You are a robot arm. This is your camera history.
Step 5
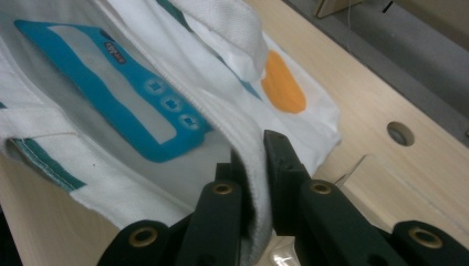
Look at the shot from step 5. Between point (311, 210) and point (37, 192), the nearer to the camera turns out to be point (311, 210).
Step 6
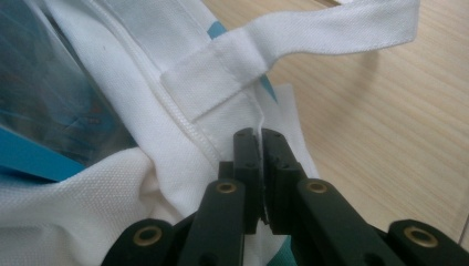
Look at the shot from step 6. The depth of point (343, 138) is 14.6 cm.
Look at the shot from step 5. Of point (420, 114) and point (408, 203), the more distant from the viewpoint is point (420, 114).
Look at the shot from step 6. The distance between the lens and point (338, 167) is 13.8 cm.
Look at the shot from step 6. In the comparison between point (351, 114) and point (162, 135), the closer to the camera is point (162, 135).
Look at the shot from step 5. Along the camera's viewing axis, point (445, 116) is 137.2 cm out.
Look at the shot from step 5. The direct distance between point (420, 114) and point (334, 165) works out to 22.2 cm.
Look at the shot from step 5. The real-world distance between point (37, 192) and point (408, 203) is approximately 48.1 cm.
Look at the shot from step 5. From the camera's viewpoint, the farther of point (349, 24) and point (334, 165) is point (349, 24).
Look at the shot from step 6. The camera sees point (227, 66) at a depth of 11.7 cm.
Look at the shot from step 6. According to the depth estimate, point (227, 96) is 11.6 cm from the camera.
